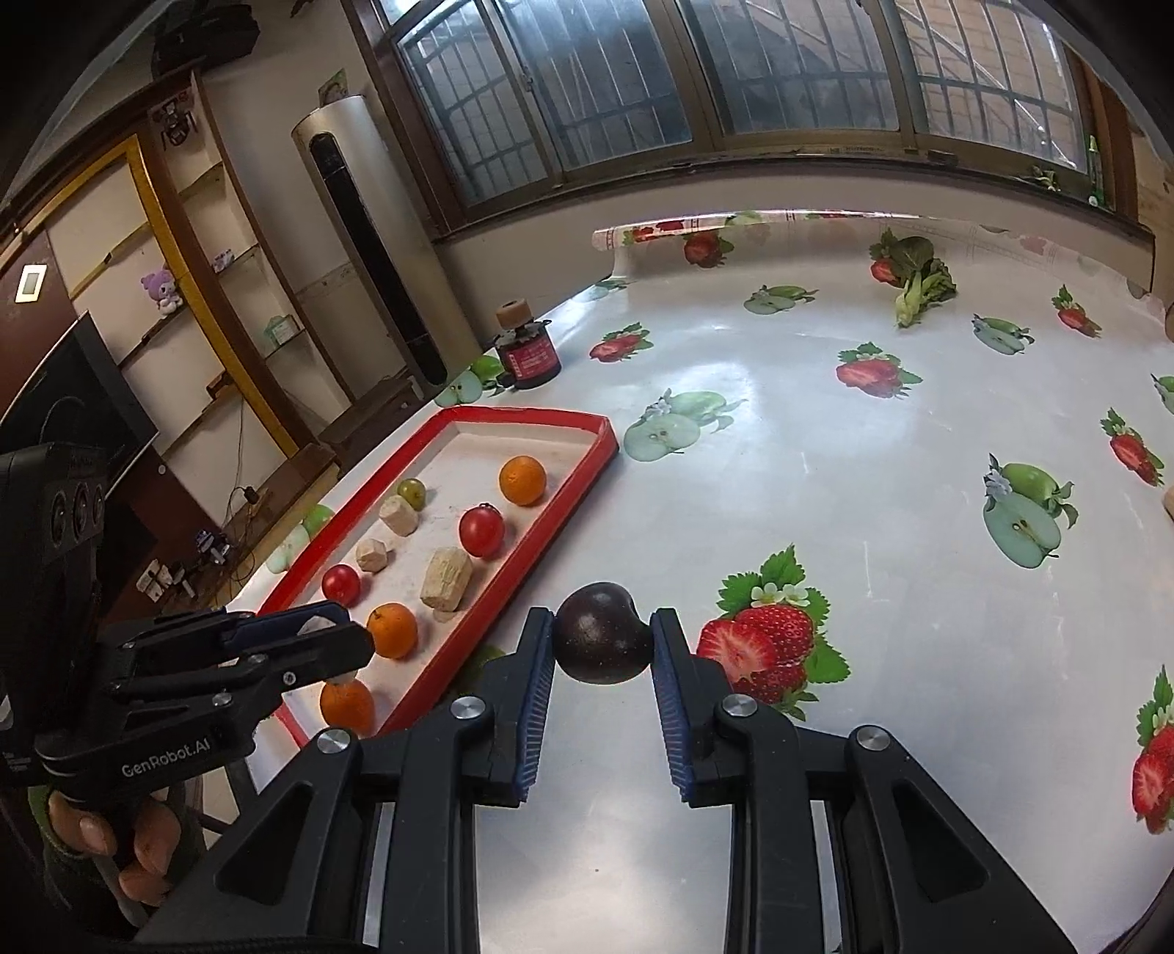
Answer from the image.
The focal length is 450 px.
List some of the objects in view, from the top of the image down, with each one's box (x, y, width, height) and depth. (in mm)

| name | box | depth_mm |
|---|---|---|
| dark glass bottle | [494, 299, 67, 91] | 439 |
| red and white tray | [259, 405, 359, 341] | 414 |
| orange fruit | [499, 456, 48, 50] | 310 |
| green round fruit | [395, 478, 31, 34] | 358 |
| beige chunk | [379, 494, 40, 42] | 332 |
| red round fruit | [459, 503, 46, 55] | 288 |
| green round fruit | [302, 503, 33, 36] | 395 |
| beige chunk | [355, 539, 34, 34] | 313 |
| beige chunk | [420, 547, 53, 65] | 268 |
| orange fruit | [320, 678, 55, 59] | 209 |

